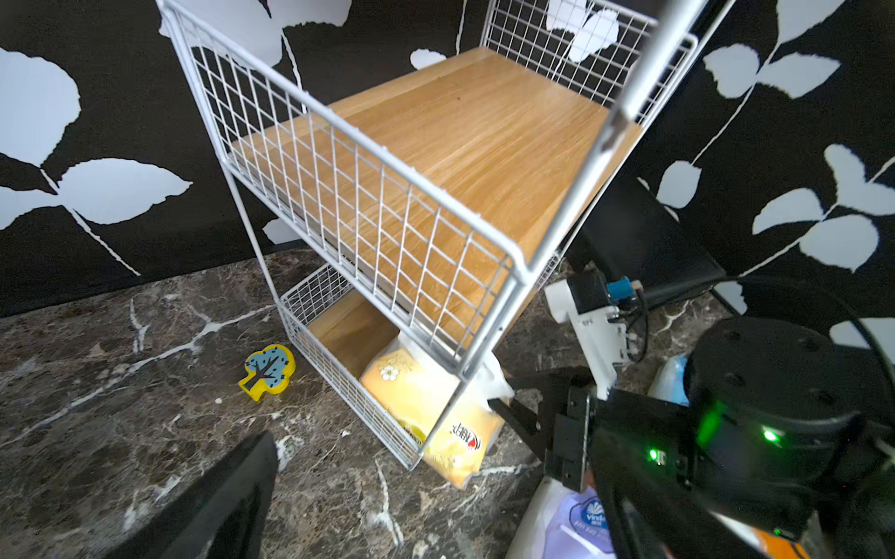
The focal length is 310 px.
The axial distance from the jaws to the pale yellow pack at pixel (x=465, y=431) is 12.7 cm.
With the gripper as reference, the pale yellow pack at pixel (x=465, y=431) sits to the right.
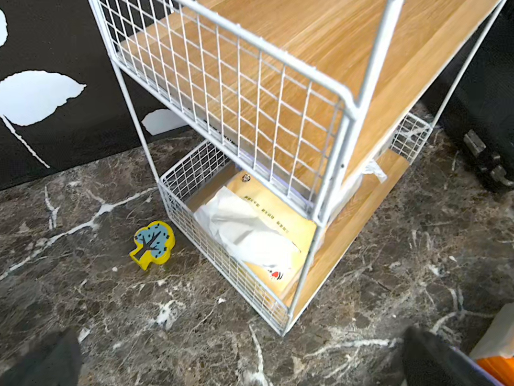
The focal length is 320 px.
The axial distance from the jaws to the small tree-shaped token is 24.8 cm.
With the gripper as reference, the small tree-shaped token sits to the left.
